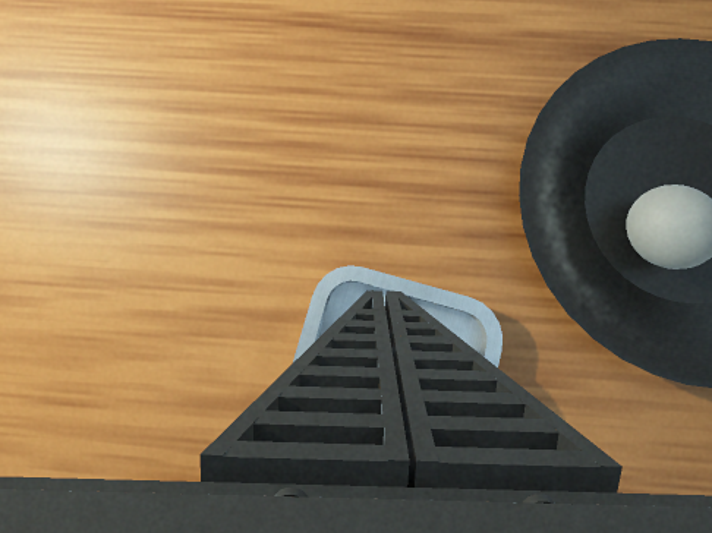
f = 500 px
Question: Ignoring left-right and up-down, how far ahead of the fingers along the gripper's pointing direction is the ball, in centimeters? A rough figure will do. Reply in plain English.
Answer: The approach depth from the fingertips to the ball is about 7 centimetres.

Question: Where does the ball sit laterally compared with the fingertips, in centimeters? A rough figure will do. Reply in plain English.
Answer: The side offset from the fingertips to the ball works out to 13 centimetres to the right.

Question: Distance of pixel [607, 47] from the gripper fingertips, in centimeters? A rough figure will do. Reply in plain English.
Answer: From the fingertips, the distance to pixel [607, 47] comes to 22 centimetres.

